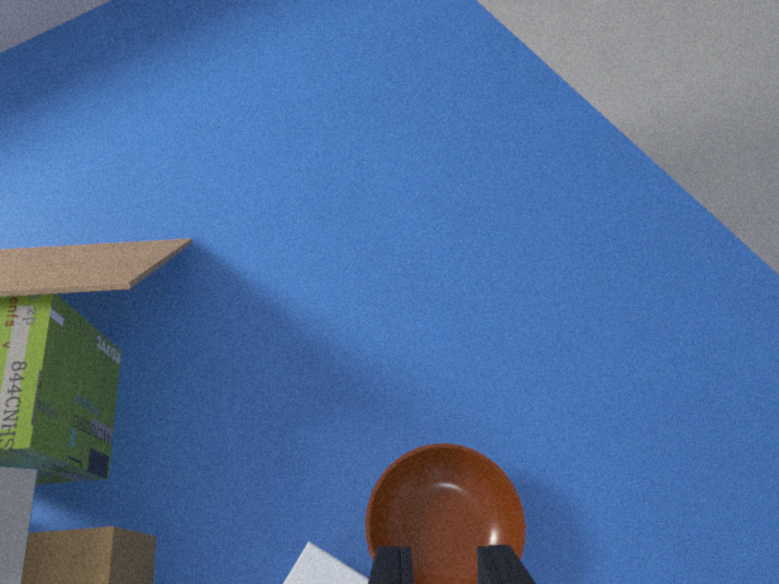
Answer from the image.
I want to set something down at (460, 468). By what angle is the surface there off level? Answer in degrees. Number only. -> 46
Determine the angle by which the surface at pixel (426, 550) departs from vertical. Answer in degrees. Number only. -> 90
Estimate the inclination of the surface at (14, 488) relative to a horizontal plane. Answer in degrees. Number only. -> 48
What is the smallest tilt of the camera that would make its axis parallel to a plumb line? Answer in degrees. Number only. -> 25
